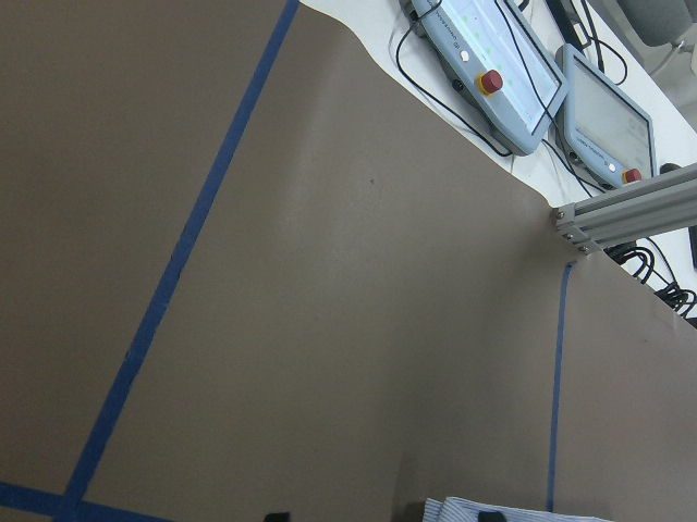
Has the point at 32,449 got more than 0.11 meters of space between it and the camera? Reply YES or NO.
YES
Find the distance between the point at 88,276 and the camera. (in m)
0.286 meters
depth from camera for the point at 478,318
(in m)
0.474 meters
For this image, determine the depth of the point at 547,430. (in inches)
19.5 inches
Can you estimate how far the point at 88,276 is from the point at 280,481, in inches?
6.8 inches
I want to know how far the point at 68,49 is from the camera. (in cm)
30.7 centimeters
